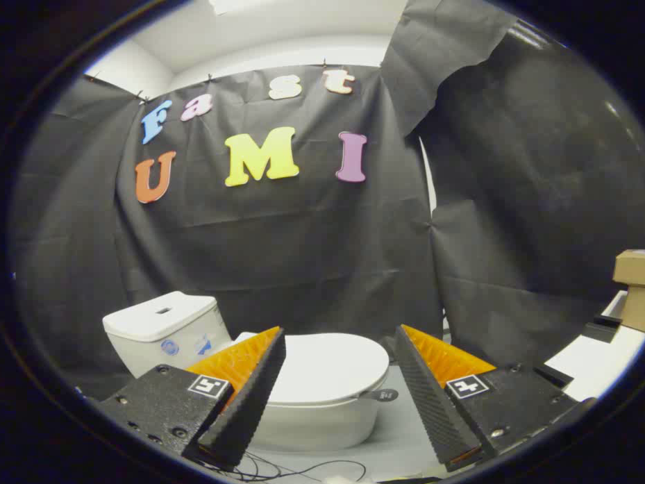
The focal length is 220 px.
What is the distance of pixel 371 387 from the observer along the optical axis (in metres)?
0.35

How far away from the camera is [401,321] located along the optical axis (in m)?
1.10

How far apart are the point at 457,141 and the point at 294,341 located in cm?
97.8

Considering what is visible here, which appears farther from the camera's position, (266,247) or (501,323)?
(266,247)

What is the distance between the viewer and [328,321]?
1.16 m

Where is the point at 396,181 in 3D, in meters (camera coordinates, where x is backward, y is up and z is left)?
(-1.041, 0.349, -0.363)

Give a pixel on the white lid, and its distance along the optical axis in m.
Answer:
(331,367), 0.451 m

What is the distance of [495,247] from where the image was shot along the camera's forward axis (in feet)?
1.92

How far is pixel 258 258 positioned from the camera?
1.12 meters

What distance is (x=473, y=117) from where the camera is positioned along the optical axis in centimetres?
49.6

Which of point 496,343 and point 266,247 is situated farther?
point 266,247

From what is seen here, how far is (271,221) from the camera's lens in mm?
1109

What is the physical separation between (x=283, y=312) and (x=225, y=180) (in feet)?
2.88

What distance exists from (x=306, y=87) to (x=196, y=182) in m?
0.93

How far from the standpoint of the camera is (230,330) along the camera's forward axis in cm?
114.9

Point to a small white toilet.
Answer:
[310,412]

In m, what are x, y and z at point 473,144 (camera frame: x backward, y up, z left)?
(-0.561, 0.386, -0.505)

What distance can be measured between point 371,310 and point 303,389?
2.787 feet
